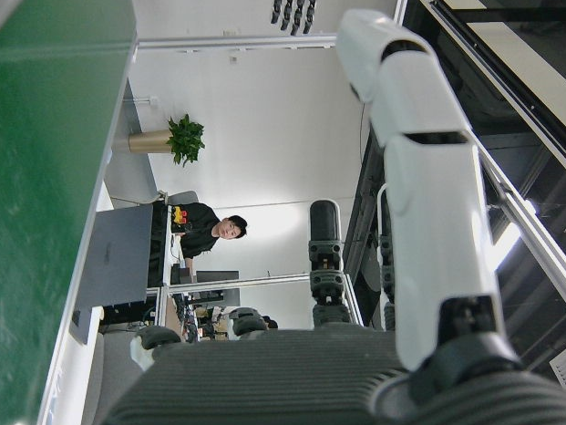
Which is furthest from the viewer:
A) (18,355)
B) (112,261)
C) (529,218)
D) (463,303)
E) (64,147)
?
(112,261)

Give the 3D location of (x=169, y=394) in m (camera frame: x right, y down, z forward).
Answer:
(-0.021, 0.034, 0.080)

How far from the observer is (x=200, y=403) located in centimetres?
7.7

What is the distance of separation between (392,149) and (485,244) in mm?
26

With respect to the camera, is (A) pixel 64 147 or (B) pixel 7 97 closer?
(B) pixel 7 97

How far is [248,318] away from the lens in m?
0.202

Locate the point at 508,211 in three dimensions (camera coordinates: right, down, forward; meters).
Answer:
(0.415, -0.003, 0.774)

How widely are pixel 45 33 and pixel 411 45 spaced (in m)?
0.468

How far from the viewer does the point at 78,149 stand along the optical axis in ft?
1.713

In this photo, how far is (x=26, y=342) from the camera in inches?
13.71

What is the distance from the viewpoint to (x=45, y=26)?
0.445 metres

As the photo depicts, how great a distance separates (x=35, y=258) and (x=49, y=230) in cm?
4.5

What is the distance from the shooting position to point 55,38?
47.3 cm

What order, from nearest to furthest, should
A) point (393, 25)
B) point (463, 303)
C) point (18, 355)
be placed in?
point (463, 303) → point (393, 25) → point (18, 355)

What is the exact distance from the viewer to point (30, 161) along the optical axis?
384 millimetres

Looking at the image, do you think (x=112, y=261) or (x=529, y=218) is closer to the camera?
(x=529, y=218)

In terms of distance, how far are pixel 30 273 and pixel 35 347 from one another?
0.063 meters

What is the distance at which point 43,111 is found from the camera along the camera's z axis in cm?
42.2

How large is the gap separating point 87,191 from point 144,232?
1.989ft

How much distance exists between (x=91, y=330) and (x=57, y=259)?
2.977 ft

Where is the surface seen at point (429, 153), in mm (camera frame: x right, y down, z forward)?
(29, -11, 82)

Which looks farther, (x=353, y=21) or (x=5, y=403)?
(x=5, y=403)

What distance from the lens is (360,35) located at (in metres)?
0.108
